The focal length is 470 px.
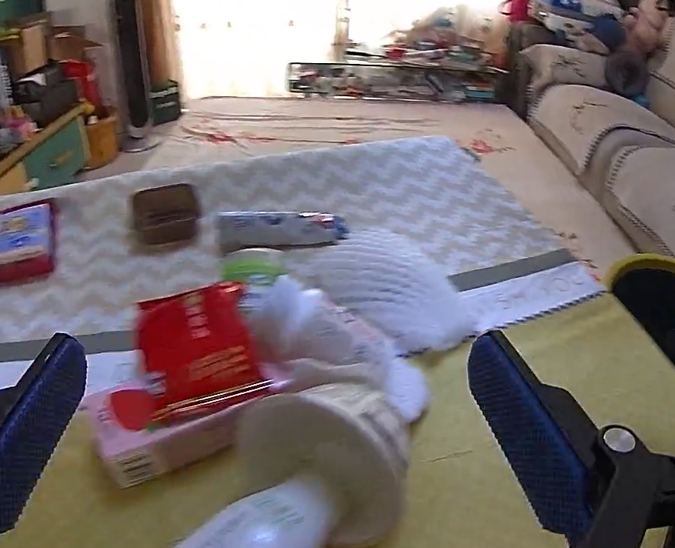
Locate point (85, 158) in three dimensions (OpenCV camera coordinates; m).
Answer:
(-1.206, -0.535, 2.002)

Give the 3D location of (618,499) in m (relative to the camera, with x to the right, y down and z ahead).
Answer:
(0.044, 0.036, 0.058)

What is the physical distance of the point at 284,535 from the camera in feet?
0.61

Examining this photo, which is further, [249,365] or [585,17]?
[585,17]

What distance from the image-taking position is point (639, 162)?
1.34 m

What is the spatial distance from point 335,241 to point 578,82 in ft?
6.88

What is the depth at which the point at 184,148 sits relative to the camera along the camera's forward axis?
190.3cm

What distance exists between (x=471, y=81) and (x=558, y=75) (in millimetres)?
645

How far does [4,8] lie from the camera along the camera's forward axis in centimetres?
164.7

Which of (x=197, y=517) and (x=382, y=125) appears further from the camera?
(x=382, y=125)

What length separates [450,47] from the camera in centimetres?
253.6

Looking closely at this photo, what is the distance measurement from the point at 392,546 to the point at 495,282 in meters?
0.26

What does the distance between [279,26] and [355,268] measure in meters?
2.67

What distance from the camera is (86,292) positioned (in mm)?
373

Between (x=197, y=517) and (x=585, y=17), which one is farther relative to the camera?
(x=585, y=17)

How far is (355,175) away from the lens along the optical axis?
1.774 ft

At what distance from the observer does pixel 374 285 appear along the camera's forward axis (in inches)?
14.53
